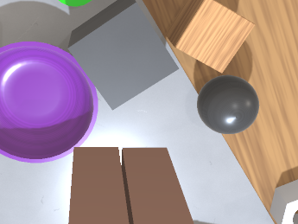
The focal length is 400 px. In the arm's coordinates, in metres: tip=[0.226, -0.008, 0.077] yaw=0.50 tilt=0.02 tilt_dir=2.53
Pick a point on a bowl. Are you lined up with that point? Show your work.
Bowl: pixel (32, 102)
Going straight down, the gripper lands at: (107, 61)
Error right in the image ≈ -0.052 m
Error up in the image ≈ -0.043 m
Image right, in the arm's axes = (cos(yaw), sin(yaw)) = (cos(0.50), sin(0.50)) = (0.878, 0.479)
Image up, in the arm's axes = (-sin(yaw), cos(yaw)) = (-0.479, 0.878)
Move = error right × image right + error up × image up = -0.052 × (0.878, 0.479) + (-0.043) × (-0.479, 0.878) = (-0.025, -0.063) m
New position = tip + move = (0.226, -0.008) + (-0.025, -0.063) = (0.201, -0.071) m
Length of the move = √((-0.025)² + (-0.063)²) = 0.068 m
Lined up (within 0.02 m)? 0.068 ≥ 0.02, so no
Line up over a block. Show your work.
Block: pixel (121, 52)
Going straight down, the gripper lands at: (107, 61)
Error right in the image ≈ 0.008 m
Error up in the image ≈ 0.006 m
Image right, in the arm's axes = (cos(yaw), sin(yaw)) = (cos(0.50), sin(0.50)) = (0.878, 0.479)
Image up, in the arm's axes = (-sin(yaw), cos(yaw)) = (-0.479, 0.878)
Move = error right × image right + error up × image up = 0.008 × (0.878, 0.479) + 0.006 × (-0.479, 0.878) = (0.004, 0.009) m
New position = tip + move = (0.226, -0.008) + (0.004, 0.009) = (0.230, 0.001) m
Length of the move = √(0.004² + 0.009²) = 0.010 m
Lined up before moving (within 0.02 m)? 0.010 < 0.02, so yes
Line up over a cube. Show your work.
Cube: pixel (208, 30)
Going straight down, the gripper lands at: (107, 61)
Error right in the image ≈ 0.060 m
Error up in the image ≈ 0.016 m
Image right, in the arm's axes = (cos(yaw), sin(yaw)) = (cos(0.50), sin(0.50)) = (0.878, 0.479)
Image up, in the arm's axes = (-sin(yaw), cos(yaw)) = (-0.479, 0.878)
Move = error right × image right + error up × image up = 0.060 × (0.878, 0.479) + 0.016 × (-0.479, 0.878) = (0.045, 0.043) m
New position = tip + move = (0.226, -0.008) + (0.045, 0.043) = (0.271, 0.035) m
Length of the move = √(0.045² + 0.043²) = 0.062 m
Lined up before moving (within 0.02 m)? 0.062 ≥ 0.02, so no
